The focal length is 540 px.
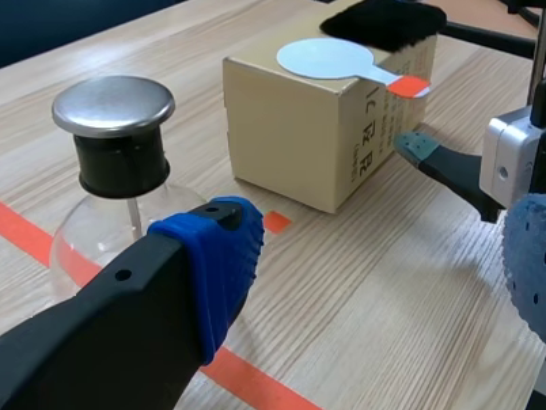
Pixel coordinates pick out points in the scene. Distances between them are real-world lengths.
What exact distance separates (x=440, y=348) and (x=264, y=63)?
0.223 metres

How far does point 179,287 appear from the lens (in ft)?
0.351

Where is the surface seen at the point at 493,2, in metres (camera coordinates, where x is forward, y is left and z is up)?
(0.769, -0.334, 0.309)

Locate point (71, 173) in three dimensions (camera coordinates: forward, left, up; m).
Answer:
(0.457, 0.163, 0.026)

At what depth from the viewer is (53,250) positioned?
0.919ft

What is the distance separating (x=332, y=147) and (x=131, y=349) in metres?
0.288

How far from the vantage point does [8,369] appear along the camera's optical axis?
0.240ft

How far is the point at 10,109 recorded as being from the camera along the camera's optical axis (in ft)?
1.764

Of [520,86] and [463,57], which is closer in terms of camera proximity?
[520,86]

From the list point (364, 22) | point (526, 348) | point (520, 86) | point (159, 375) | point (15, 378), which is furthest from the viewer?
point (520, 86)

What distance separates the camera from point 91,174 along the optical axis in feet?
0.808

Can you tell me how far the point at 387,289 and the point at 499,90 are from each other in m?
0.328

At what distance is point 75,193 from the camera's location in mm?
437

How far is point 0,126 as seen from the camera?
0.514m

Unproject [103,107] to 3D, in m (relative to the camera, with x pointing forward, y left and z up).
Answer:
(0.235, 0.070, 0.041)

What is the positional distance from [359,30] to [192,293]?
0.341m

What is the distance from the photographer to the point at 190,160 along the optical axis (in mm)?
468

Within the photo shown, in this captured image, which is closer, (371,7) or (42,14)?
(371,7)

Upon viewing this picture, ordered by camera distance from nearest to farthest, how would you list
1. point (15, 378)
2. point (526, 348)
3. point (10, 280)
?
point (15, 378) → point (526, 348) → point (10, 280)

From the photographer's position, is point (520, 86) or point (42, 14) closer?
point (520, 86)

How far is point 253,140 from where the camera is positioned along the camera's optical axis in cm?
40.9

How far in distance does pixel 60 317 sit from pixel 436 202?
37.2cm

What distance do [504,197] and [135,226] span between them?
175 mm
